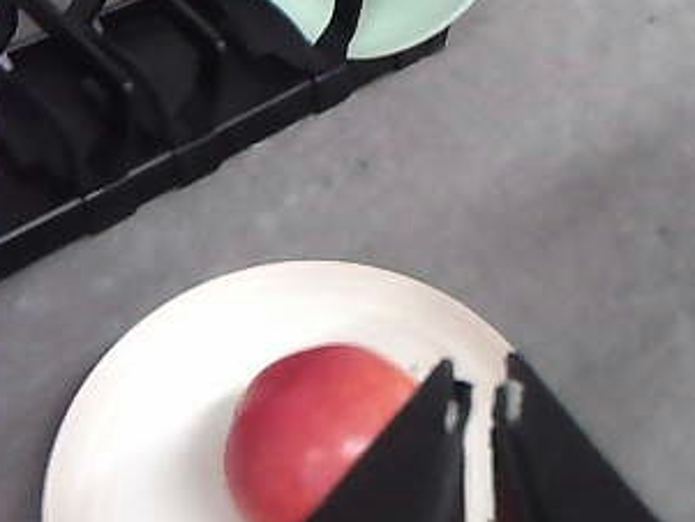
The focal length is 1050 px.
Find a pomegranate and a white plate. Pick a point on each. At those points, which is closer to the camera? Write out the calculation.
Pomegranate: pixel (308, 430), depth ~ 37.9 cm
White plate: pixel (153, 449), depth ~ 42.1 cm
Comparison: 37.9 < 42.1
Answer: pomegranate
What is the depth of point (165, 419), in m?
0.43
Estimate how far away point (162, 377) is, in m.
0.44
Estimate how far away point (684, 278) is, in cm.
55.8
